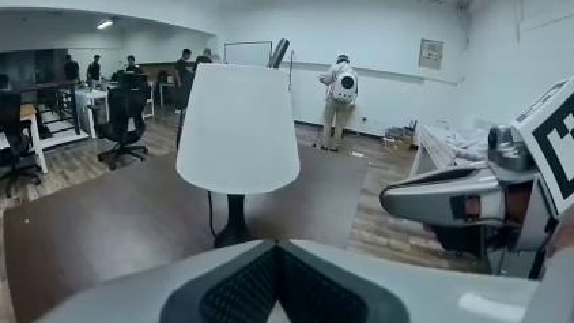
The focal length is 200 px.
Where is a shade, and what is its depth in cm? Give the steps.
Pixel: (238, 147)
Edges: (235, 192), (245, 67)
Size in pixels = sqrt((245 - 235)^2 + (192 - 67)^2) = 125 px
True size ≈ 16.4 cm
Distance from the camera = focal length * true size / size in pixels = 200 * 16.4 / 125 = 26.2 cm
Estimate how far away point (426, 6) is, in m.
2.861
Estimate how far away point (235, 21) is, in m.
4.380
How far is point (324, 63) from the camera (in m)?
3.924
